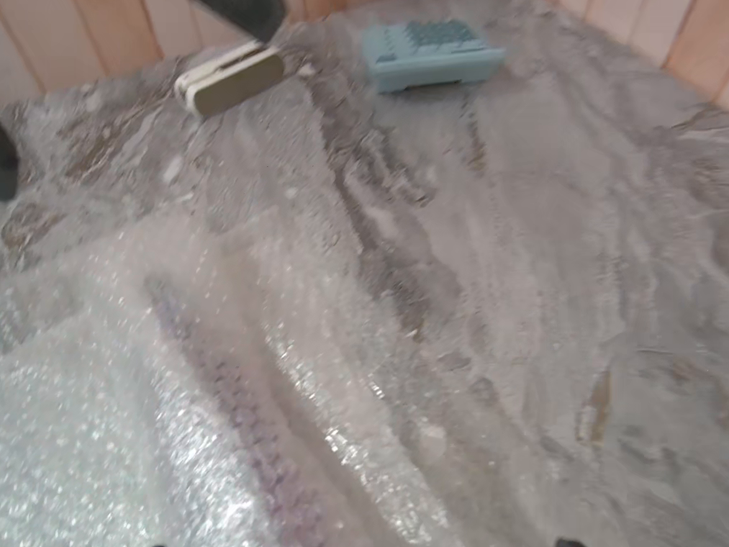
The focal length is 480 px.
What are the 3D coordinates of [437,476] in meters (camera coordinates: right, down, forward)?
(0.039, 0.101, 0.253)

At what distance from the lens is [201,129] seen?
18.71 inches

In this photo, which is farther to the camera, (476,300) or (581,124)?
(581,124)

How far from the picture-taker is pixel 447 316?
1.041 feet

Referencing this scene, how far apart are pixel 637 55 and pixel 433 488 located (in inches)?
18.74

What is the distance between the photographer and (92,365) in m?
0.313

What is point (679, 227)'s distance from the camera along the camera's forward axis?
1.150 ft

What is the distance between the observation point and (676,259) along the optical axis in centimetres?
33.3

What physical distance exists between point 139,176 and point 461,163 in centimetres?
28.3

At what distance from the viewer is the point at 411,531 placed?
0.236 meters

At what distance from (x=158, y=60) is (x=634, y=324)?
0.556 meters

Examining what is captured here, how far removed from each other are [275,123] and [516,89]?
237 mm

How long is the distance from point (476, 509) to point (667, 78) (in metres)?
0.440

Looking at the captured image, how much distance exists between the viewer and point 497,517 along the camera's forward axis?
0.779ft

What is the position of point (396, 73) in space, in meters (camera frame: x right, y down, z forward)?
(0.030, -0.172, 0.457)

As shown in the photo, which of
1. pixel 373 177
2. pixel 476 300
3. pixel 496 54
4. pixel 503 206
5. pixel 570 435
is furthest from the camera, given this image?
pixel 496 54

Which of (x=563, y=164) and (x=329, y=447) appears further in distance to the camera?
(x=563, y=164)

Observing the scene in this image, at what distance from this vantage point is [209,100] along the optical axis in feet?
1.574

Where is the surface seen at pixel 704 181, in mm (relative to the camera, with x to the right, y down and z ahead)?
(267, -66, 379)

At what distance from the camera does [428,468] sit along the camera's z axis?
25.5cm

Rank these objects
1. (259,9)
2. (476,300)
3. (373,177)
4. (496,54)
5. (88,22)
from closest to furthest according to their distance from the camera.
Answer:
1. (259,9)
2. (476,300)
3. (373,177)
4. (496,54)
5. (88,22)

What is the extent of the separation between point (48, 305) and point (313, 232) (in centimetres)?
19.5
